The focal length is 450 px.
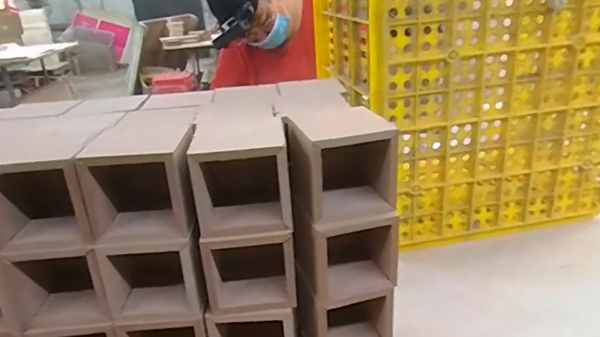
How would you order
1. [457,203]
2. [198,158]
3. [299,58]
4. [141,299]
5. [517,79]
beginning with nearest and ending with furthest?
[198,158] → [141,299] → [517,79] → [457,203] → [299,58]

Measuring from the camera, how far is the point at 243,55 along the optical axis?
4.234ft

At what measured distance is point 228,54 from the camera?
50.25 inches

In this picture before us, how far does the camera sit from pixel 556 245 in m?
0.675

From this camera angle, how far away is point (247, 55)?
129.3cm

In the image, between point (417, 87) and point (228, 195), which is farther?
point (417, 87)

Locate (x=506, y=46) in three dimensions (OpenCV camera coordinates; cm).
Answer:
(27.5, -16.2, 60.5)

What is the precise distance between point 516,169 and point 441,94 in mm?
180

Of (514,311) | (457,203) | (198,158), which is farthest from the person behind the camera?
(457,203)

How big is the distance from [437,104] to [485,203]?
0.184m

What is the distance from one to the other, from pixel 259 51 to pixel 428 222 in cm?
80.1

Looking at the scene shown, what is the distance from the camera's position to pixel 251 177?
346 millimetres

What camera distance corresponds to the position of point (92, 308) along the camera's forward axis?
316 millimetres

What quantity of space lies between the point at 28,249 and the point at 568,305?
0.596 metres

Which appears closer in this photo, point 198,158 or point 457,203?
point 198,158

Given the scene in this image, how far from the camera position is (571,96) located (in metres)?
0.648

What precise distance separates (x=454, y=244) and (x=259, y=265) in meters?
0.428

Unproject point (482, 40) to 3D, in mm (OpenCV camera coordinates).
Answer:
(239, -169, 596)

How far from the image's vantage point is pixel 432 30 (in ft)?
1.907

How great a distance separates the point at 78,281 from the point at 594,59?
2.278ft

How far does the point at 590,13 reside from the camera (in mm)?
611

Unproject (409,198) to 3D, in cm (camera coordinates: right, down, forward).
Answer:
(16.1, 4.5, 66.9)

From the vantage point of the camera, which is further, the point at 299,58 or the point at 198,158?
the point at 299,58
